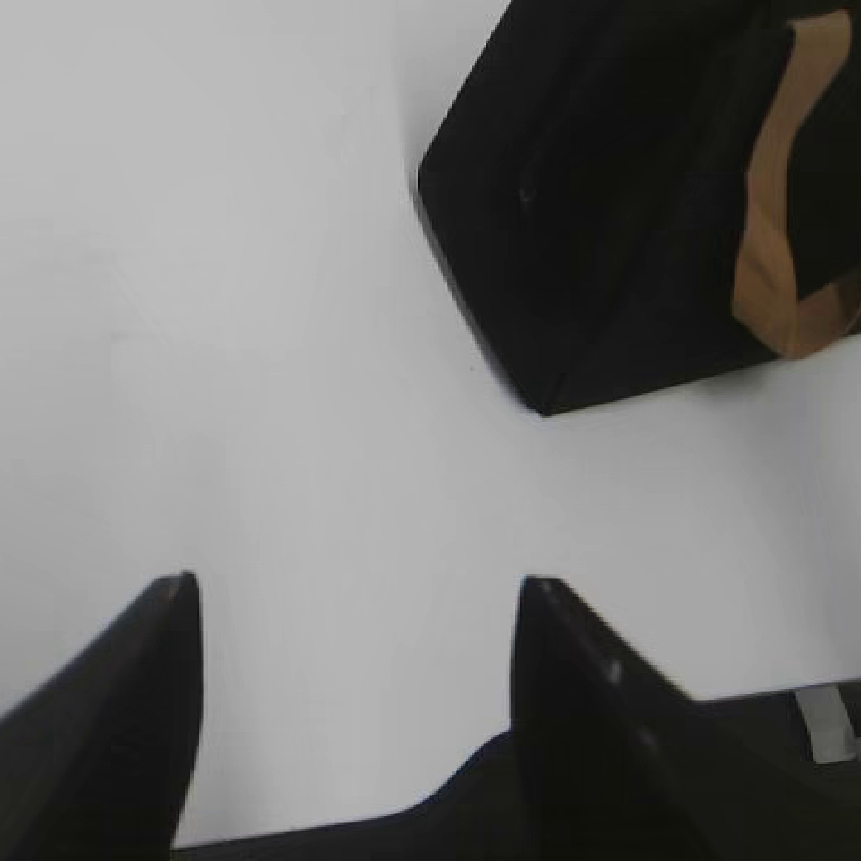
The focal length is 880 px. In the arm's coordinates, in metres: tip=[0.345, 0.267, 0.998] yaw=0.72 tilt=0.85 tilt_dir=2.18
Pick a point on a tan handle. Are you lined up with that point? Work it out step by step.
Tan handle: pixel (781, 269)
Spot straight below the gripper: (271, 789)
Error right in the picture ≈ 0.214 m
Error up in the picture ≈ 0.212 m
Picture right, in the arm's axes = (cos(yaw), sin(yaw)) = (cos(0.72), sin(0.72)) = (0.752, 0.659)
Picture up, in the arm's axes = (-sin(yaw), cos(yaw)) = (-0.659, 0.752)
Move = error right × picture right + error up × picture up = 0.214 × (0.752, 0.659) + 0.212 × (-0.659, 0.752) = (0.021, 0.300) m
Goal = tip + move = (0.345, 0.267) + (0.021, 0.300) = (0.366, 0.567) m
Distance to move = √(0.021² + 0.300²) = 0.301 m
Lined up (within 0.02 m)? 0.301 ≥ 0.02, so no
